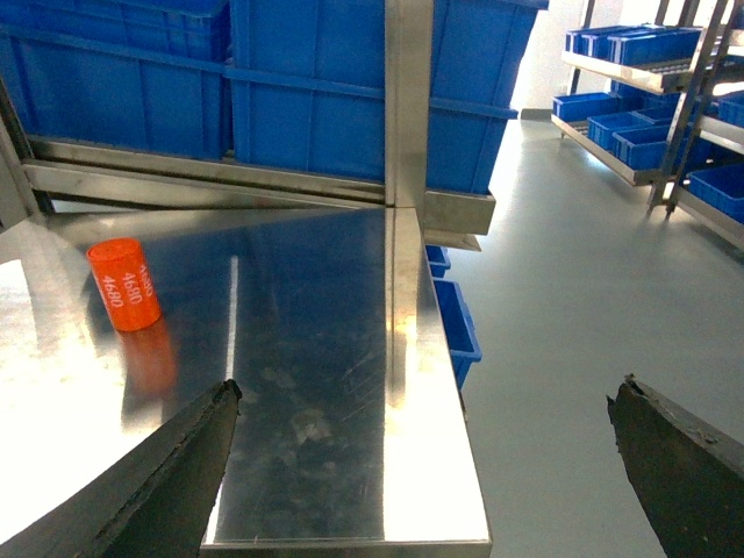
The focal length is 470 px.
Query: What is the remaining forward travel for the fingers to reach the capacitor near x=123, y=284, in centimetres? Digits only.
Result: 30.8
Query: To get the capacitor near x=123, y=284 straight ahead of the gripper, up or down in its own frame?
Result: down
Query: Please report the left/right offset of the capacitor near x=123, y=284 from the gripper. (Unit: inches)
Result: left by 10.2
